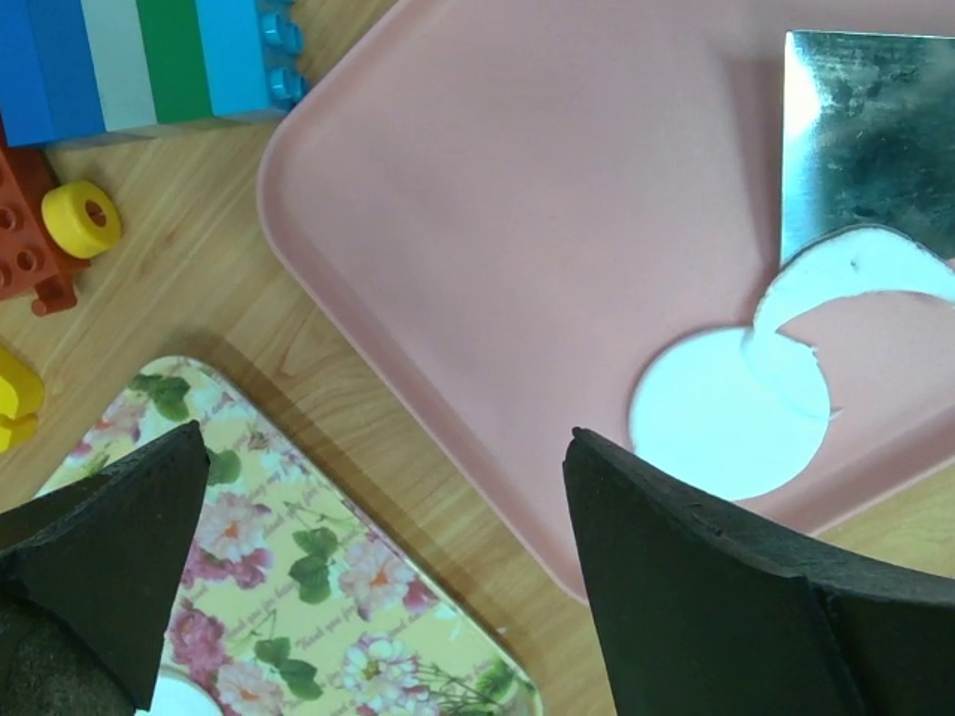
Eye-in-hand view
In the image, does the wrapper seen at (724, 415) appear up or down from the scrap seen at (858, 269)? Down
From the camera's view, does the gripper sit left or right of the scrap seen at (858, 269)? Left
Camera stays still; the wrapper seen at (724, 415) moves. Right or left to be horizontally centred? Left
